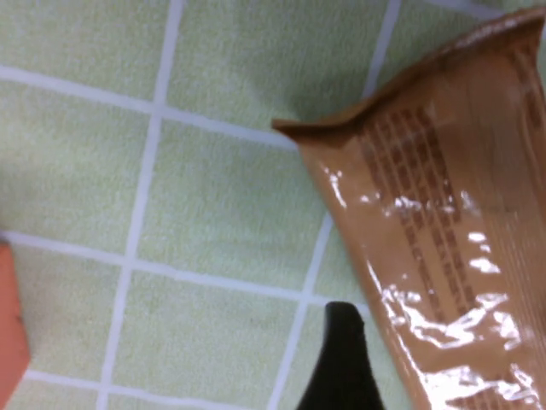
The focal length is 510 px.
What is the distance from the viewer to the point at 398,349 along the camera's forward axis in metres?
0.132

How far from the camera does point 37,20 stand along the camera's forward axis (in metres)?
0.115

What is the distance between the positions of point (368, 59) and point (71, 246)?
0.286 ft

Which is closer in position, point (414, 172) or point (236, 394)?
point (414, 172)

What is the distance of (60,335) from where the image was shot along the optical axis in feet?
0.461

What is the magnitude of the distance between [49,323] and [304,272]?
7.0cm

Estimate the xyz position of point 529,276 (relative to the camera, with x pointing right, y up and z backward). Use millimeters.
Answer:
(63, -16, -127)

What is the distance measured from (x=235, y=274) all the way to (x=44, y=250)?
0.049 metres

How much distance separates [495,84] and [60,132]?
100 millimetres

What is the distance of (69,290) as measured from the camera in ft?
0.447

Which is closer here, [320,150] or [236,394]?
[320,150]

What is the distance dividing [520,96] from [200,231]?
0.082 m

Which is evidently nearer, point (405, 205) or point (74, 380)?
point (405, 205)

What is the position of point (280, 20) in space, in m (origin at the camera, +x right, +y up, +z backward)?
(0.002, 0.044, -0.118)

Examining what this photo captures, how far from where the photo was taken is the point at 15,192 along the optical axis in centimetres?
12.7

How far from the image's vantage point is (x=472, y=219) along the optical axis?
0.122 metres

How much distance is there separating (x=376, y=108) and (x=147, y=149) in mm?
55

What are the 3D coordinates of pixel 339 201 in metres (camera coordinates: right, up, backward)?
(0.016, 0.003, -0.120)

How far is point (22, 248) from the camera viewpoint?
13.2 cm

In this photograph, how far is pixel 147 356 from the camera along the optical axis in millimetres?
144

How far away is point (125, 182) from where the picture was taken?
0.128 meters
